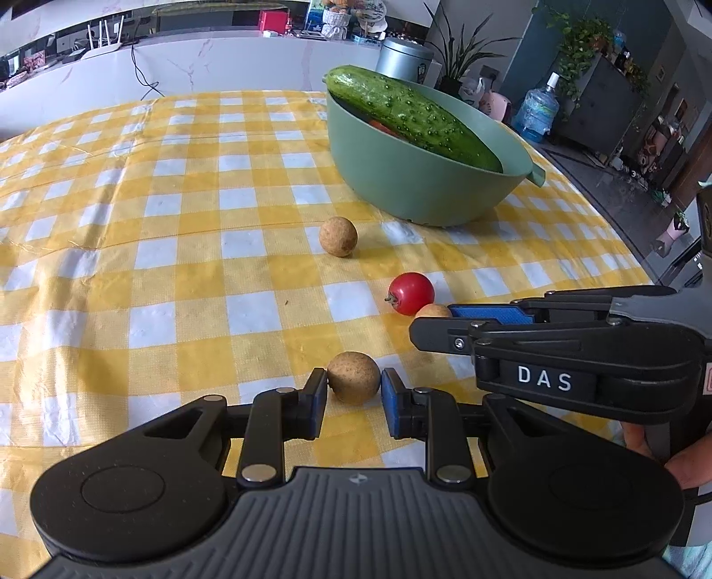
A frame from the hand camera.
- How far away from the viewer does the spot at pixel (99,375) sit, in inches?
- 5.4 inches.
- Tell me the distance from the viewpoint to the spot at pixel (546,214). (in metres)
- 0.372 metres.
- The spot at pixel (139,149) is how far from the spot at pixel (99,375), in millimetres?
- 249 millimetres.
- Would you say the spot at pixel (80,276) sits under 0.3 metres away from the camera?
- Yes.
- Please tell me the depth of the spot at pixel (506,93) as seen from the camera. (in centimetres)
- 204.8 centimetres.
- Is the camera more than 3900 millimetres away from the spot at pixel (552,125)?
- No.
